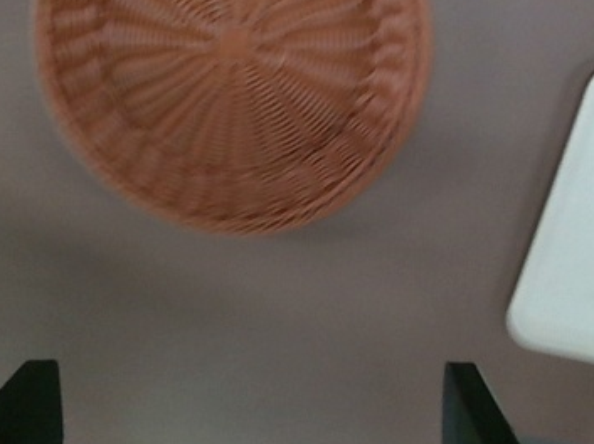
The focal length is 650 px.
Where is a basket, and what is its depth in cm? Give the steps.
Pixel: (236, 44)
Edges: (36, 31), (429, 31)
Size in pixels = 429 - 36 = 393 px
Real size ≈ 28.8 cm
Depth = focal length · real size / size in pixels = 650 · 28.8 / 393 = 47.6 cm
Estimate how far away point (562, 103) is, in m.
0.53
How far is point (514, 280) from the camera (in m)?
0.57
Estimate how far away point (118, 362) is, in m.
0.62
